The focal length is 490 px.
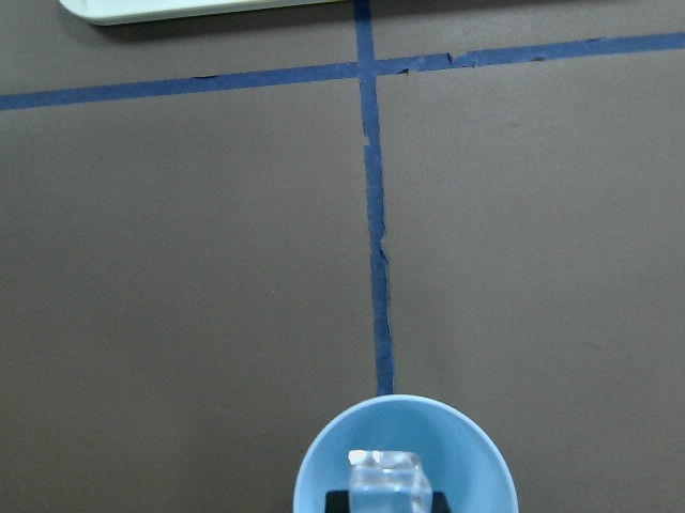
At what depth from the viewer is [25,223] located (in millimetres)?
289

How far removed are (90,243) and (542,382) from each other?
25.8 centimetres

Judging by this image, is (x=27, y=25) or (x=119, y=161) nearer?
(x=119, y=161)

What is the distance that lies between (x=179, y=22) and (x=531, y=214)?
0.237 metres

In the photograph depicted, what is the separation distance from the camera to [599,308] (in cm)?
25.5

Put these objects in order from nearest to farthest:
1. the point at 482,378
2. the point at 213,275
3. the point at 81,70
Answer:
the point at 482,378, the point at 213,275, the point at 81,70

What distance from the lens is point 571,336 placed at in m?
0.254

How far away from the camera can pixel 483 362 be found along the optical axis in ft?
0.838

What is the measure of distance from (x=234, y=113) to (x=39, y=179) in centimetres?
12.3

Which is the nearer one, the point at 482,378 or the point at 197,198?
the point at 482,378

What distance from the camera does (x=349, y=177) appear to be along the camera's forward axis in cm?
27.7

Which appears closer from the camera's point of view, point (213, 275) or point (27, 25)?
point (213, 275)

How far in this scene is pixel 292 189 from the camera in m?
0.279

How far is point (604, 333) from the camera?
253 millimetres

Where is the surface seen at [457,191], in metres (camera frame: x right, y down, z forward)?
(0.062, -0.035, 0.271)

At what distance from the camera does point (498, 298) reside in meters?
0.260

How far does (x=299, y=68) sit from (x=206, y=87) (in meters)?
0.056

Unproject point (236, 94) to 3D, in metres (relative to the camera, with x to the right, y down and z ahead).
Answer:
(-0.063, -0.095, 0.291)

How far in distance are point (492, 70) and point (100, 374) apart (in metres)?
0.277

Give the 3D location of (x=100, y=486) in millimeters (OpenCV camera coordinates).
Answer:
(-129, 123, 261)

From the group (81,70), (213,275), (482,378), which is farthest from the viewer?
(81,70)

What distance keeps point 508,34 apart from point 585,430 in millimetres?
219

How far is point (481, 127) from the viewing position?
27.6 cm
